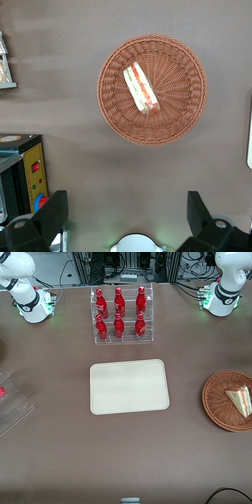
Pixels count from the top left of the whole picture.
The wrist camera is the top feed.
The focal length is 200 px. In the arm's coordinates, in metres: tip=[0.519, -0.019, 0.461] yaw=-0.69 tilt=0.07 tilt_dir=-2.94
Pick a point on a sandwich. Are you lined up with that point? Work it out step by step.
Sandwich: pixel (141, 89)
Where the gripper would land: (146, 112)
Error right in the image ≈ -0.008 m
Error up in the image ≈ 0.071 m
Image right, in the arm's axes = (cos(yaw), sin(yaw)) = (cos(-0.69), sin(-0.69)) = (0.771, -0.637)
Image up, in the arm's axes = (-sin(yaw), cos(yaw)) = (0.637, 0.771)
Move = error right × image right + error up × image up = -0.008 × (0.771, -0.637) + 0.071 × (0.637, 0.771) = (0.039, 0.060) m
Target = tip + move = (0.519, -0.019) + (0.039, 0.060) = (0.558, 0.041) m
Length of the move = √(0.039² + 0.060²) = 0.072 m
Lined up (within 0.02 m)? 0.072 ≥ 0.02, so no
